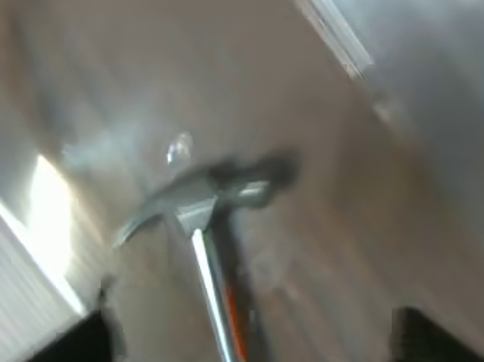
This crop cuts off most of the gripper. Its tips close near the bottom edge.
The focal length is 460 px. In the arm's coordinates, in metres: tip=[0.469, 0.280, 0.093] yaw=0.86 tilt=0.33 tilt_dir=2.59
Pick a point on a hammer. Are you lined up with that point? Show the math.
Hammer: pixel (221, 187)
Where the gripper would land: (266, 239)
Offset right in the image ~ -0.019 m
Offset up in the image ~ 0.022 m
Image right, in the arm's axes = (cos(yaw), sin(yaw)) = (cos(0.86), sin(0.86)) = (0.652, 0.758)
Image up, in the arm's axes = (-sin(yaw), cos(yaw)) = (-0.758, 0.652)
Move = offset right * image right + offset up * image up = -0.019 * (0.652, 0.758) + 0.022 * (-0.758, 0.652) = (-0.029, 0.000) m
New position = tip + move = (0.469, 0.280) + (-0.029, 0.000) = (0.440, 0.280) m
Distance to move = sqrt((-0.029)**2 + 0.000**2) = 0.029 m
Lined up (within 0.02 m)? 0.029 >= 0.02, so no
